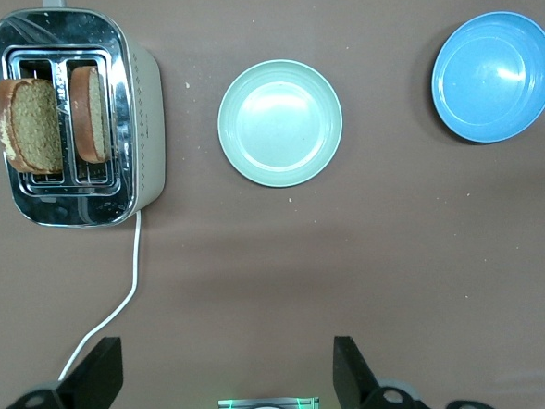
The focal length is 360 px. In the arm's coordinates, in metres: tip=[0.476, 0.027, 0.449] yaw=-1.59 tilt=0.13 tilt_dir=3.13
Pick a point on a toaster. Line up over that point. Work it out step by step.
Toaster: pixel (46, 42)
Going straight down, the gripper lands at: (245, 187)
Offset right in the picture: about -0.210 m
Offset up in the picture: about 0.196 m
Picture right, in the arm's axes = (cos(yaw), sin(yaw)) = (cos(-1.59), sin(-1.59)) = (-0.019, -1.000)
Picture up, in the arm's axes = (-sin(yaw), cos(yaw)) = (1.000, -0.019)
Move = offset right * picture right + offset up * picture up = -0.210 * (-0.019, -1.000) + 0.196 * (1.000, -0.019) = (0.200, 0.206) m
Goal = tip + move = (0.476, 0.027) + (0.200, 0.206) = (0.676, 0.233) m
Distance to move = sqrt(0.200^2 + 0.206^2) = 0.287 m
Lined up before moving (within 0.02 m)? 0.287 >= 0.02, so no
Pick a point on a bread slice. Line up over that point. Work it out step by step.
Bread slice: pixel (25, 112)
Going straight down, the gripper lands at: (245, 187)
Offset right in the picture: about -0.230 m
Offset up in the picture: about 0.121 m
Picture right, in the arm's axes = (cos(yaw), sin(yaw)) = (cos(-1.59), sin(-1.59)) = (-0.019, -1.000)
Picture up, in the arm's axes = (-sin(yaw), cos(yaw)) = (1.000, -0.019)
Move = offset right * picture right + offset up * picture up = -0.230 * (-0.019, -1.000) + 0.121 * (1.000, -0.019) = (0.125, 0.228) m
Goal = tip + move = (0.476, 0.027) + (0.125, 0.228) = (0.601, 0.255) m
Distance to move = sqrt(0.125^2 + 0.228^2) = 0.260 m
Lined up before moving (within 0.02 m)? 0.260 >= 0.02, so no
